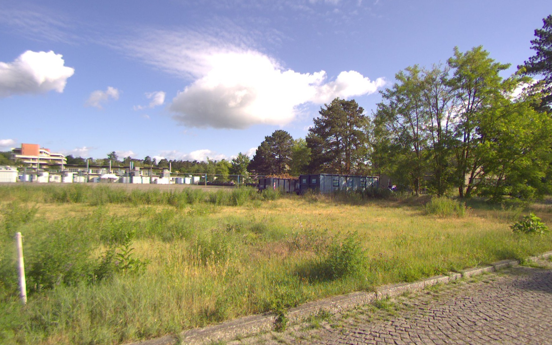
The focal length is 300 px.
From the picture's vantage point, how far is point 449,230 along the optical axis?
8.16 metres

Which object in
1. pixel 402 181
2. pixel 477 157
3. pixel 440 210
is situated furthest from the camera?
pixel 402 181

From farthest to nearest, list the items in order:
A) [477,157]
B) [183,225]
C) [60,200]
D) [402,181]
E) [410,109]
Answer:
[410,109], [402,181], [477,157], [60,200], [183,225]

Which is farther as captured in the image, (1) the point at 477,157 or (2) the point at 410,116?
(2) the point at 410,116

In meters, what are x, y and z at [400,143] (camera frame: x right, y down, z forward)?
(10.06, -2.22, 24.62)

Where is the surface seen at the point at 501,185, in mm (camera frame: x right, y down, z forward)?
(13630, 766, 18395)

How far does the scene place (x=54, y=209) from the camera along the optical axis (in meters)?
11.9

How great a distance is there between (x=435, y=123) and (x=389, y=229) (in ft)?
54.7

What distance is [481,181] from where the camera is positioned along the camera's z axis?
19.2 metres

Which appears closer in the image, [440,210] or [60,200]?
[440,210]

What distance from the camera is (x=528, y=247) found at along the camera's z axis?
6808 mm

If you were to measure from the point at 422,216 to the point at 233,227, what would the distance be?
7.87 metres

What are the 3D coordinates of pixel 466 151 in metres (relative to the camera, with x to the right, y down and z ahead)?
(13.20, -1.38, 21.11)

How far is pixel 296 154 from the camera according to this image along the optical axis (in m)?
77.4

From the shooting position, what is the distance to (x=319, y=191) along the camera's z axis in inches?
795

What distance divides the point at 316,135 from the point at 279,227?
52894 mm

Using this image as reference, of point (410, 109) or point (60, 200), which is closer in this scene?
point (60, 200)

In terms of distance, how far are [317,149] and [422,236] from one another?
179ft

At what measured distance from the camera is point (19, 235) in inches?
254

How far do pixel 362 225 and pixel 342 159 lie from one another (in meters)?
51.0

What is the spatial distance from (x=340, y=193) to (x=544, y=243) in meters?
14.2

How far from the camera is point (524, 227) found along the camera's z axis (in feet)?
26.7

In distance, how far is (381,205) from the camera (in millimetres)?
16491
